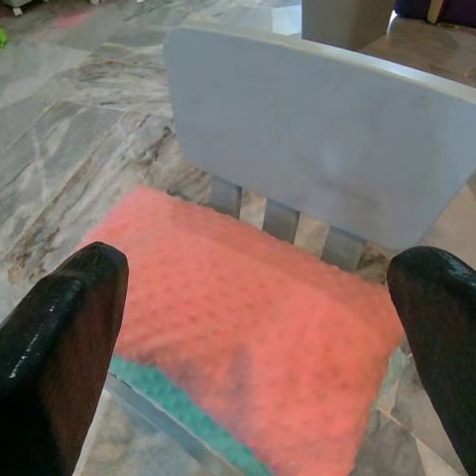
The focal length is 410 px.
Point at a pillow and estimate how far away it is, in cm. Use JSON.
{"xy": [256, 317], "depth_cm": 41.6}
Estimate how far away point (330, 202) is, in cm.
47.9
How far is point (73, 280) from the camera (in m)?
0.08
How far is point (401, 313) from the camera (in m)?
0.10
